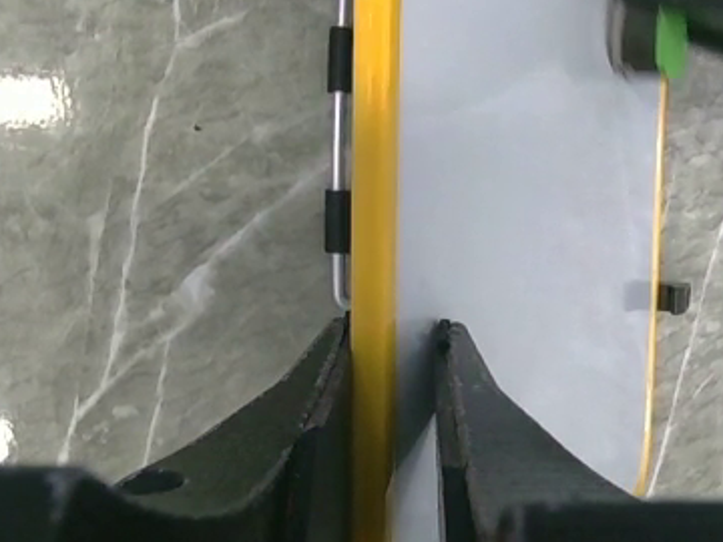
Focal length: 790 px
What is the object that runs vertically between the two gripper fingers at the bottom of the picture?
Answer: It is the yellow edge of a flat panel with a pale, smooth surface.
The whiteboard at pixel (x=517, y=119) to the spot at (x=163, y=101), how far? Round it. Spell it out.
Answer: Seventeen centimetres
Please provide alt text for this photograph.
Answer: A dark robotic gripper holds a pale panel by its yellow edge above a grey, marble-patterned surface.
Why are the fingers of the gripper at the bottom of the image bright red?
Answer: They are not red; they are dark grey or black.
What distance is the whiteboard at pixel (x=517, y=119) from the camera at? Round it. Spell it out.
Answer: Eighteen centimetres
does the spot at (x=545, y=229) sit further than 10 centimetres away from the lens
Reply YES or NO.
Answer: YES
